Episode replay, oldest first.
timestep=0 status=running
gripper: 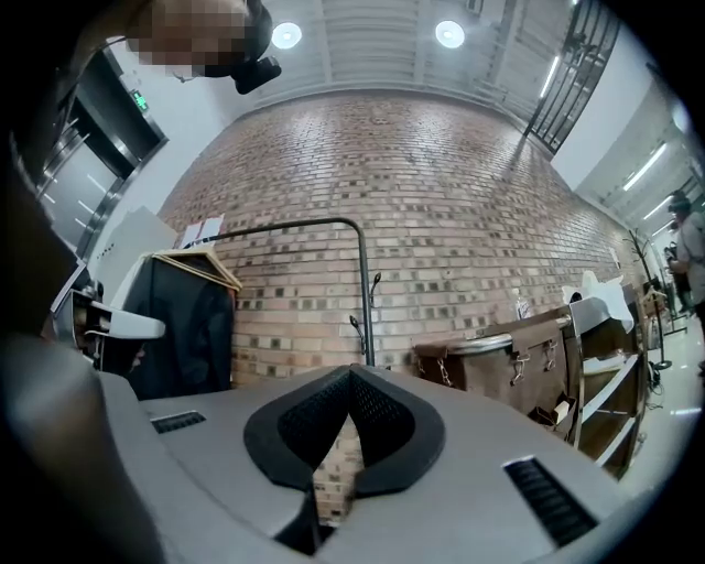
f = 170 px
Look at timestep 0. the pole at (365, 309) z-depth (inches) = 19.4
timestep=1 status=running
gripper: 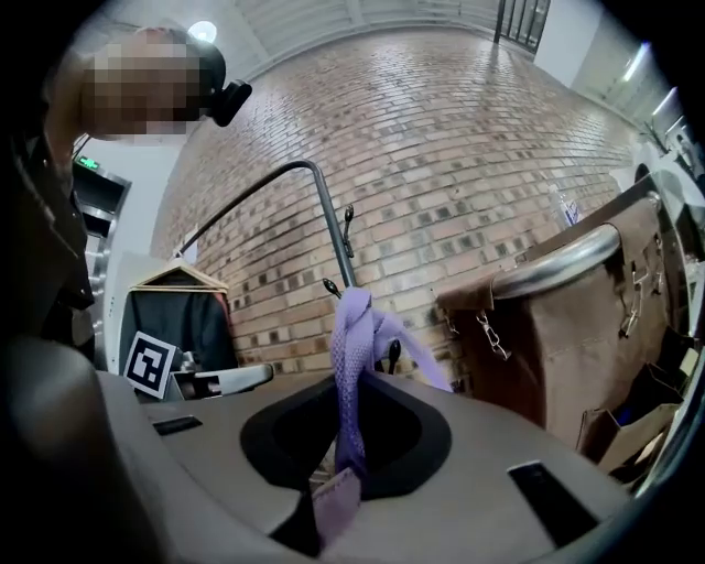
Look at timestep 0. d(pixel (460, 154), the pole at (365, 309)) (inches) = 67.2
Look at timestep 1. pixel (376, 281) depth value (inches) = 21.1
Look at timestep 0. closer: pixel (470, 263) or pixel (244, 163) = pixel (470, 263)
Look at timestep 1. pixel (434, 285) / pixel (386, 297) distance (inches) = 6.0
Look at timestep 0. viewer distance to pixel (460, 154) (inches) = 45.5
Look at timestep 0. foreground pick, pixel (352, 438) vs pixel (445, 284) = pixel (352, 438)
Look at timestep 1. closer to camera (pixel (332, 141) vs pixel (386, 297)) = pixel (386, 297)
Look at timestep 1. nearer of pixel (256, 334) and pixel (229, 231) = pixel (256, 334)
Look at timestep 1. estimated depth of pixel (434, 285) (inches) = 19.2
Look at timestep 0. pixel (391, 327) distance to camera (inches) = 27.2
